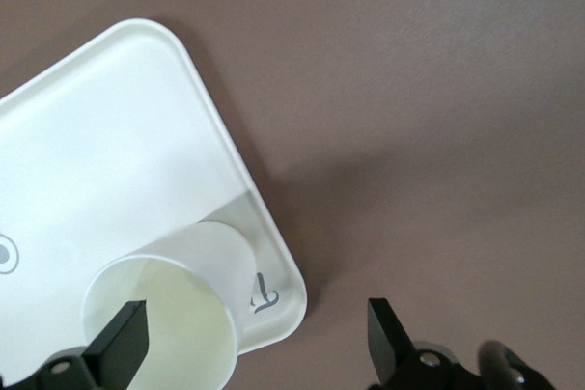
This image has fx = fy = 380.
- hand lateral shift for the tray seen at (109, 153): left: 0.100 m
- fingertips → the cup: 0.053 m
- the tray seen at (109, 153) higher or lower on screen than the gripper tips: higher
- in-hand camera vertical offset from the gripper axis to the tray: up: 0.061 m
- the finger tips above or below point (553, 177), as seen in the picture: below
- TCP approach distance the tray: 0.086 m
